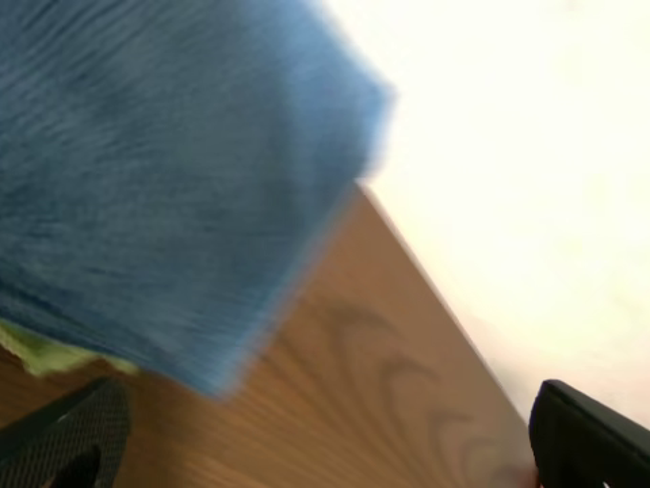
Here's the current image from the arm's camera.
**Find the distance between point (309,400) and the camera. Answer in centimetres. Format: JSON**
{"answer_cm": 29.7}

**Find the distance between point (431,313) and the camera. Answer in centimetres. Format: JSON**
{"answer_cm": 43.3}

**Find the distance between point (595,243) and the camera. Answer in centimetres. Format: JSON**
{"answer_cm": 34.3}

